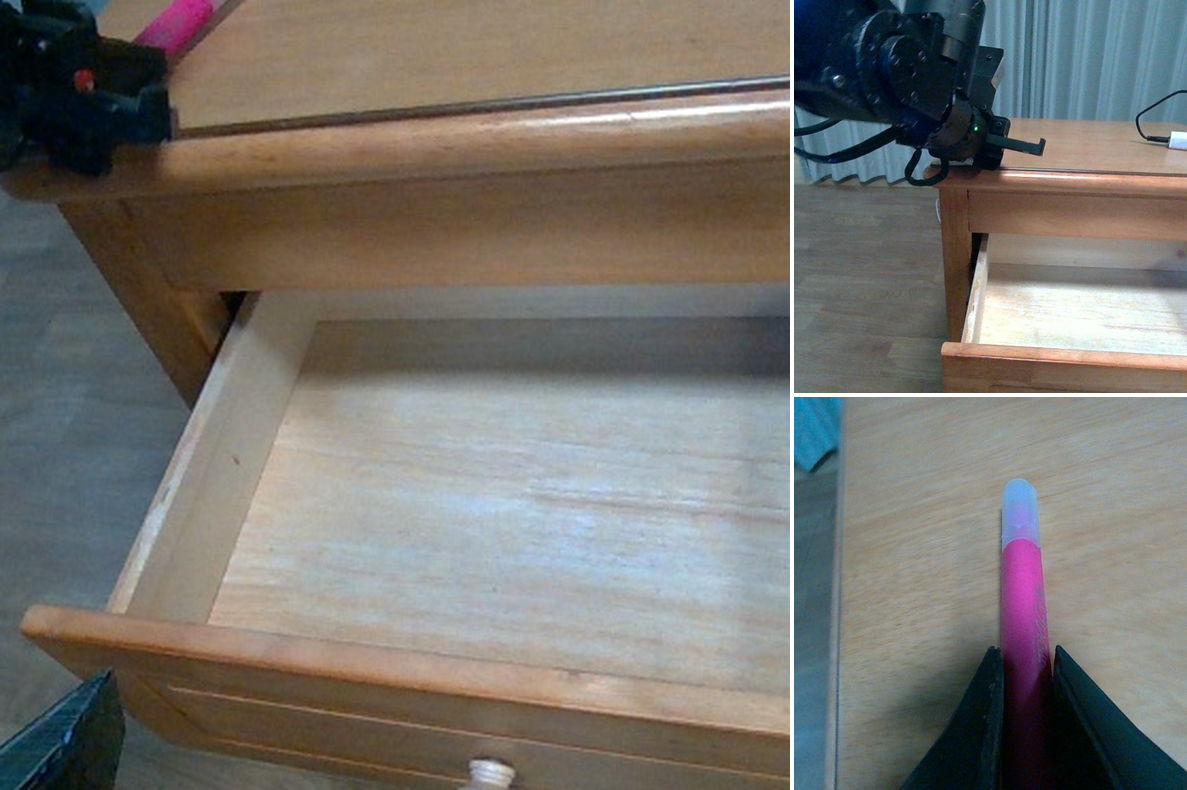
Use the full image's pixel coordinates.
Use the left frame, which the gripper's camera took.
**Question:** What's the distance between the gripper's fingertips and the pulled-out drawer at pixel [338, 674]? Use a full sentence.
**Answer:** The straight-line distance between the gripper tips and the pulled-out drawer at pixel [338, 674] is 20 centimetres.

